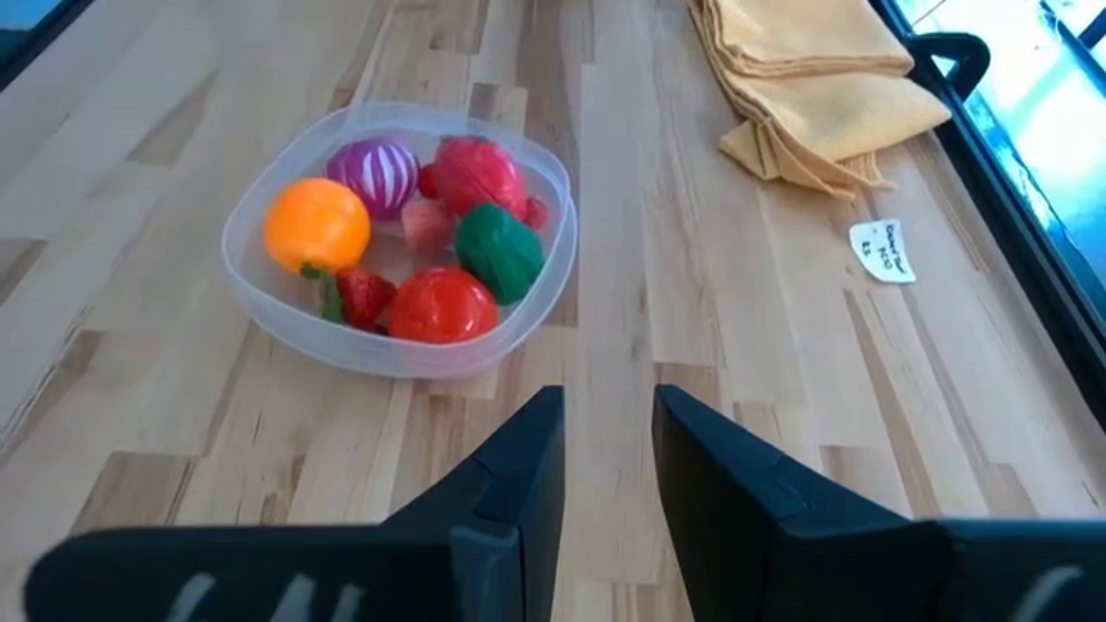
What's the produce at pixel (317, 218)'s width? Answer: 52 millimeters.
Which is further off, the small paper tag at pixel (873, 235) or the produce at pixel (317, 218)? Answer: The small paper tag.
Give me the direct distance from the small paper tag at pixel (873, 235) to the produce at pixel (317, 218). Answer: 372 millimeters.
